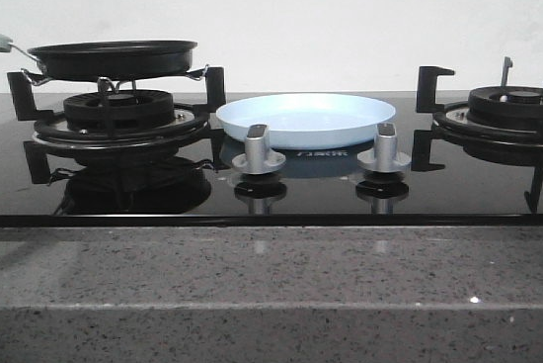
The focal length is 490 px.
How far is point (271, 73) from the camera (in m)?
0.779
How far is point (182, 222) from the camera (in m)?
0.314
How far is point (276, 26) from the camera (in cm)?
75.1
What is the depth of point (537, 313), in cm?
23.2
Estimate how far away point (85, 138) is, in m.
0.458
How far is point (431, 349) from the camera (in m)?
0.241
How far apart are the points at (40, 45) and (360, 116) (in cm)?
55.1
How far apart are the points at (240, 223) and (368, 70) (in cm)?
53.4
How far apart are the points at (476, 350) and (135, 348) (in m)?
0.170
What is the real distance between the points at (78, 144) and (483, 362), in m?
0.401
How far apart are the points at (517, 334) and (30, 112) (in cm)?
50.9
